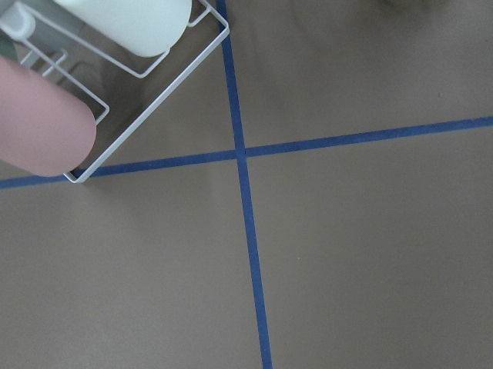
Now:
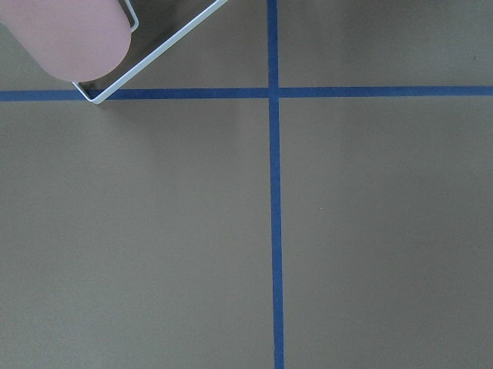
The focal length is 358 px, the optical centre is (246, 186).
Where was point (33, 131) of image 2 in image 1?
[29, 213]
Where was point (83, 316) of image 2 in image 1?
out of view
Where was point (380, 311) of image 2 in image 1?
[369, 355]
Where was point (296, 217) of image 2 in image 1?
[275, 270]
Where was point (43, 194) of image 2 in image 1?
[43, 268]
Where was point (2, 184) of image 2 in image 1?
[8, 262]
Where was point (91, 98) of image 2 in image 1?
[75, 179]
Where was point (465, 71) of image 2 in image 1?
[430, 109]
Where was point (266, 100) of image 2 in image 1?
[235, 161]
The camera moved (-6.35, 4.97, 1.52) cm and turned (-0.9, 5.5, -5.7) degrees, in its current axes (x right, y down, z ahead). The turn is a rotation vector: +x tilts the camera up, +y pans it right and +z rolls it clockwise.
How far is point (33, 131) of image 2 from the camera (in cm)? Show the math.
In image 1: (29, 213)
Lens distortion: small
Corrected for the turn = (29, 213) rotated by (0.9, -5.5, 5.7) degrees = (-22, 184)
Shift in x = -22 - 33 = -55 px
Pixels from centre = -22 - 246 = -268 px
Depth = (focal length · move right - pixels from centre · move ahead) / shift = (358 · (-6.35) - (-268) · 1.52) / (-55) = (-2273.3 - (-407.36)) / (-55) = -1865.94 / (-55) = 33.9 cm
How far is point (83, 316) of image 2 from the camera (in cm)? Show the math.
In image 1: out of view, so can't triangulate
Depth by eye ≈ 34.5 cm
